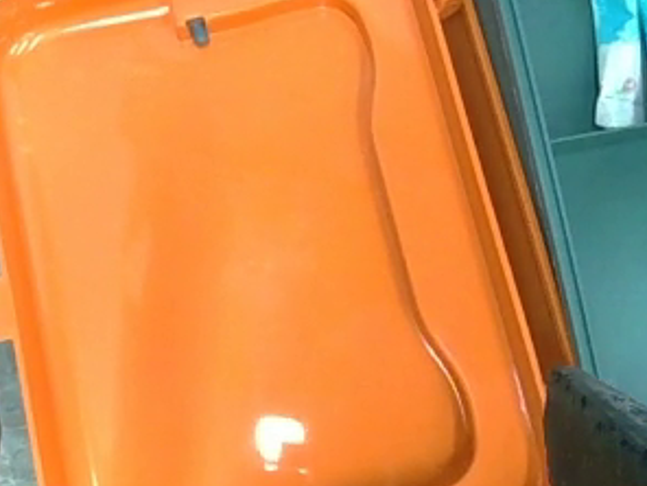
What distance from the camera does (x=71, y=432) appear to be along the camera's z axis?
30.1cm

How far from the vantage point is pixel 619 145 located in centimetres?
31.6

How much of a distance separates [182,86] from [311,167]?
0.177 feet

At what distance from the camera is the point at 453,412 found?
307 mm

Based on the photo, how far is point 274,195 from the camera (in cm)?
32.7

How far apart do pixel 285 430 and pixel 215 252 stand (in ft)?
0.211

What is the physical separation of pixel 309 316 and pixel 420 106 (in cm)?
8.0

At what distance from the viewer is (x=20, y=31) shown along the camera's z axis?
0.333m

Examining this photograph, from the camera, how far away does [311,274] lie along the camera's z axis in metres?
0.321

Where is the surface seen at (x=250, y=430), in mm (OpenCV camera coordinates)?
(-24, 62, 310)

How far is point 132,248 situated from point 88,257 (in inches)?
0.59

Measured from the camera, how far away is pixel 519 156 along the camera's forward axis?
0.299m

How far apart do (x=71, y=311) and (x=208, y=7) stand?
0.116 m

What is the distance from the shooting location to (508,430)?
298mm

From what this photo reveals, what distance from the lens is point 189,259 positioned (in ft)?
1.053

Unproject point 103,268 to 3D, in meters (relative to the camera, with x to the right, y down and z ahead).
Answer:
(-0.075, 0.009, 0.317)

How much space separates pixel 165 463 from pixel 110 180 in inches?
3.84

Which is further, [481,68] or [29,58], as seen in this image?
[29,58]

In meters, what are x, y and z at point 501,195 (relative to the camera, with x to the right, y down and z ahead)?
(0.057, -0.015, 0.306)
